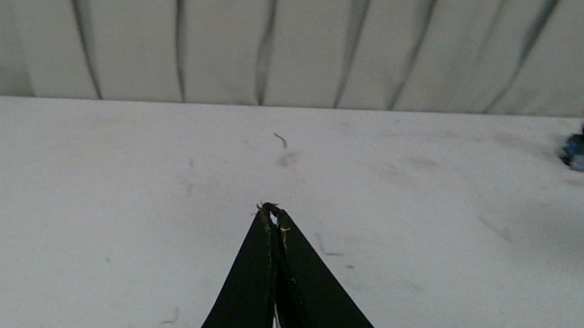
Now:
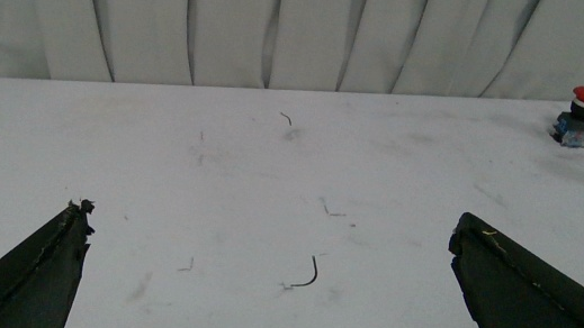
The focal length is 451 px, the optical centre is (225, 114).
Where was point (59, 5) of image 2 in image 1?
[39, 21]
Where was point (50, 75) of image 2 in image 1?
[33, 93]
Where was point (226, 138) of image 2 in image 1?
[217, 164]
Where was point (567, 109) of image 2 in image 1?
[578, 130]
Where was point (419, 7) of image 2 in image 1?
[421, 22]
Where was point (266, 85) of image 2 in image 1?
[260, 103]
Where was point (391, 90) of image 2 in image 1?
[391, 107]
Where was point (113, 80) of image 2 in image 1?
[99, 97]
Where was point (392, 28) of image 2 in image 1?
[393, 44]
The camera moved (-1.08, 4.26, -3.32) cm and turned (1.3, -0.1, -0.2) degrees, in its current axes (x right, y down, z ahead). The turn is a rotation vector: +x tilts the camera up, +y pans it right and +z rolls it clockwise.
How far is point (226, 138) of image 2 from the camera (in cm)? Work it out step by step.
In image 1: (217, 164)
Lens distortion: small
With the camera's turn undone = (217, 164) rotated by (-1.3, 0.1, 0.2) degrees = (218, 174)
Disparity in y = 174 - 138 = 36 px
Pixels from centre = 174 - 114 = 60 px
Depth = (focal length * move down - pixels from centre * move ahead) / disparity = (451 * 4.26 - 60 * (-3.32)) / 36 = (1921.26 - (-199.2)) / 36 = 2120.46 / 36 = 58.9 cm
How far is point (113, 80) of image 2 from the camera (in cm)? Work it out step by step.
In image 1: (99, 97)
Lens distortion: small
With the camera's turn undone = (99, 97) rotated by (-1.3, 0.1, 0.2) degrees = (100, 107)
Disparity in y = 107 - 80 = 27 px
Pixels from centre = 107 - 114 = -7 px
Depth = (focal length * move down - pixels from centre * move ahead) / disparity = (451 * 4.26 - (-7) * (-3.32)) / 27 = (1921.26 - 23.24) / 27 = 1898.02 / 27 = 70.3 cm
